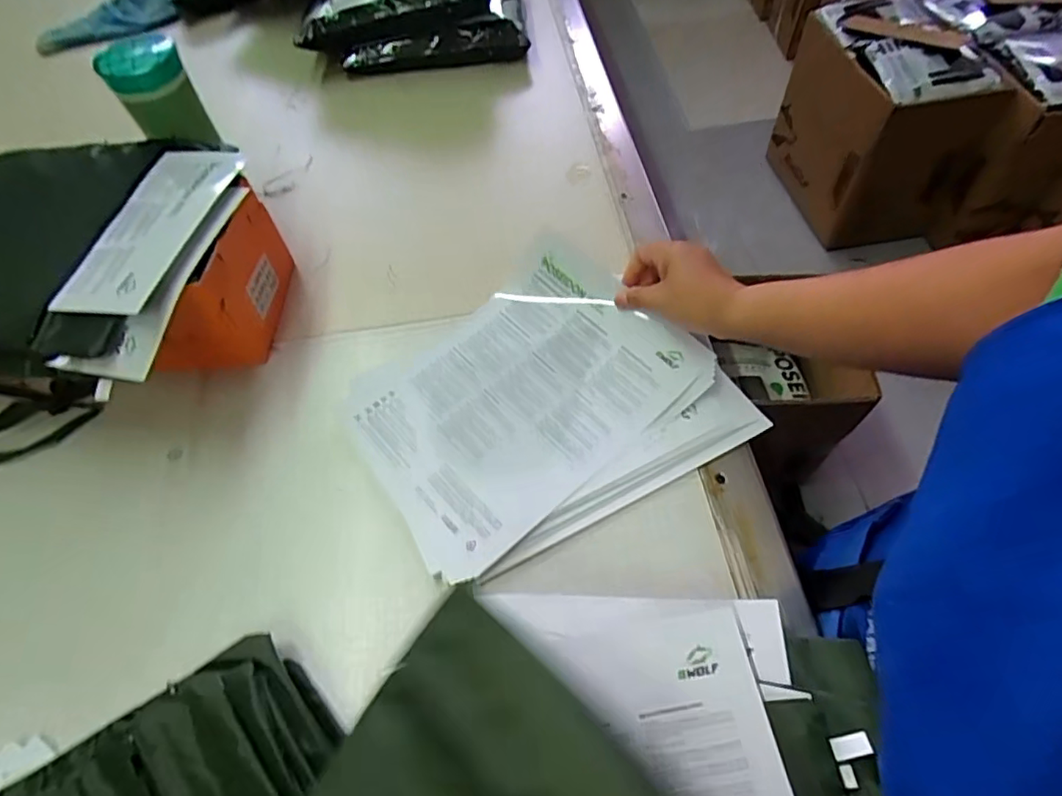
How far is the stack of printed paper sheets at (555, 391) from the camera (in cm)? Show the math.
Edge pixels: (427, 569), (701, 342)
True span ≈ 32.1 cm
Apparent span = sqrt((701 - 427)^2 + (569 - 342)^2) = 356 px
Focal length ≈ 580 px
Depth = focal length * true span / apparent span = 580 * 32.1 / 356 = 52.3 cm
